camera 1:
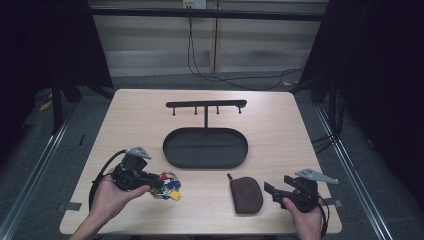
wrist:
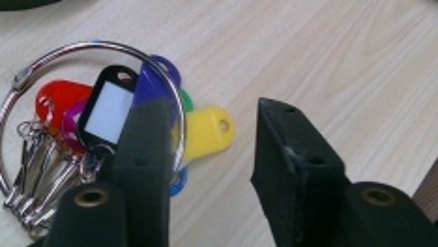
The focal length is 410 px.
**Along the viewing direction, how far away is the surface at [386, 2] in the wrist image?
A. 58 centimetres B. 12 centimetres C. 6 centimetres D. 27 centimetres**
D

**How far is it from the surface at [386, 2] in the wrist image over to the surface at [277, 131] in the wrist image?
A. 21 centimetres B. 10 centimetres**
A

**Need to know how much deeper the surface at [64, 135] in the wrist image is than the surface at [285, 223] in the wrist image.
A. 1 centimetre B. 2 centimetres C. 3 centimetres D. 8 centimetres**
D

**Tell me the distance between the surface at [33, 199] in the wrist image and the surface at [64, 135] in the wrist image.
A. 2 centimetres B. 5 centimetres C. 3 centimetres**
C

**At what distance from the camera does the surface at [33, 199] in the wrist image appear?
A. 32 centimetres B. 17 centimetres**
B

